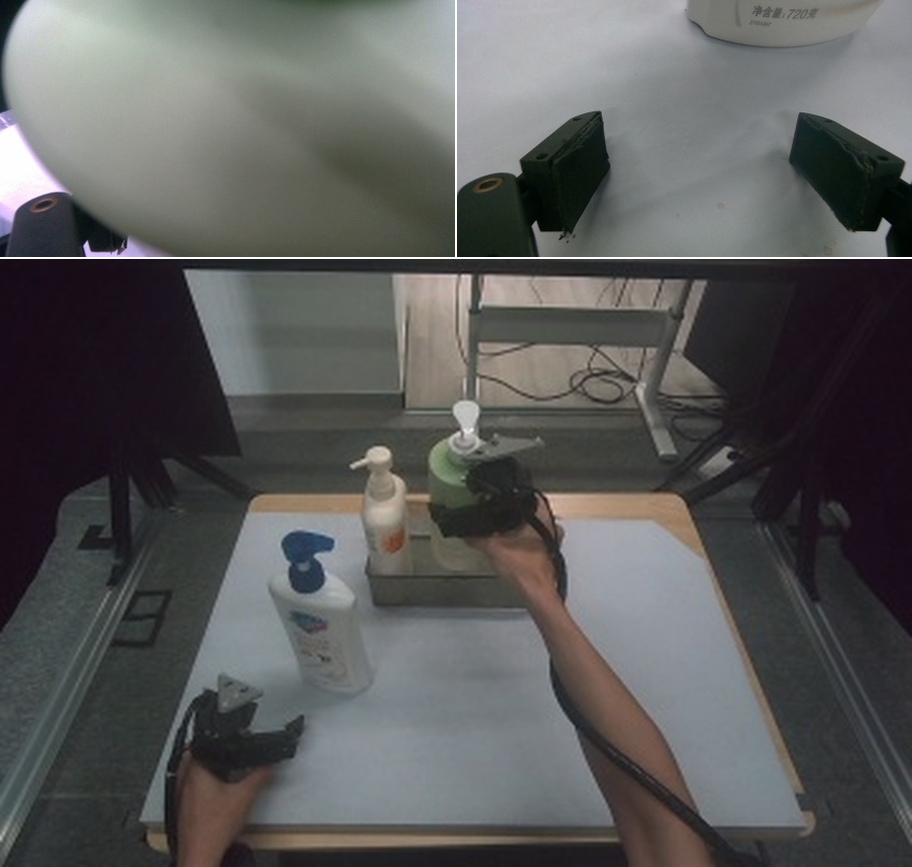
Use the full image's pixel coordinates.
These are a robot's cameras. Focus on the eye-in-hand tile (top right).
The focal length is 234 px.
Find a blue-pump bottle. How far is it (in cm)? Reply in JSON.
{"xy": [779, 20], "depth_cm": 10.9}
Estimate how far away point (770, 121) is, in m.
0.110
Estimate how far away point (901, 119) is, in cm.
11.1
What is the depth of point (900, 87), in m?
0.118
